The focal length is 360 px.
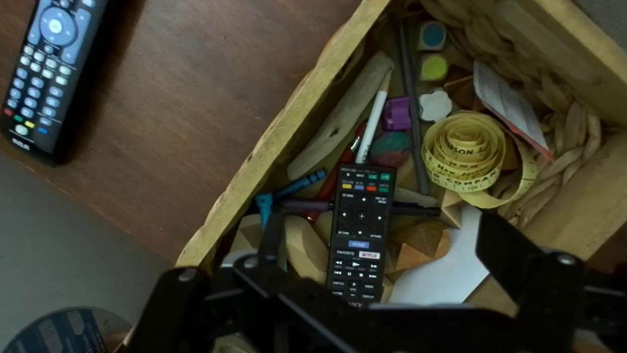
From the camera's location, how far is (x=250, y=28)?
291 mm

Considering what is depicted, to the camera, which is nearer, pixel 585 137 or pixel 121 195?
pixel 585 137

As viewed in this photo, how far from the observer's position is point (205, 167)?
0.322 meters

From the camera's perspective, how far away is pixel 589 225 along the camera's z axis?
8.90 inches

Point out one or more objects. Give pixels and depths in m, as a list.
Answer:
- basket (294, 118): 0.193 m
- inner remote (361, 215): 0.289 m
- outer remote (49, 79): 0.269 m
- tape (462, 146): 0.274 m

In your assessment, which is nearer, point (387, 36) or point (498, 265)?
point (498, 265)

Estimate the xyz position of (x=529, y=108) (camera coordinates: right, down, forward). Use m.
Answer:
(0.169, -0.056, 0.284)

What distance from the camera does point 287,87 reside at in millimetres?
304

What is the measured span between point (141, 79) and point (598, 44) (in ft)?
1.029

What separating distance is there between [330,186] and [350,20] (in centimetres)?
15.5

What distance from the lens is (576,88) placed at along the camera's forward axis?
0.755 feet

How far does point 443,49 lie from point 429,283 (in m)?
0.193

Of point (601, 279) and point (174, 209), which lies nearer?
point (601, 279)

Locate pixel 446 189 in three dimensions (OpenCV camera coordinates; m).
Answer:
(0.107, 0.008, 0.297)

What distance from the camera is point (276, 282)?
0.103 meters

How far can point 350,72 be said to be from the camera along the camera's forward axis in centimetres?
29.3

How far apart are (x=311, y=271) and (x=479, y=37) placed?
0.730 feet

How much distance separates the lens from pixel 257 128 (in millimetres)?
313
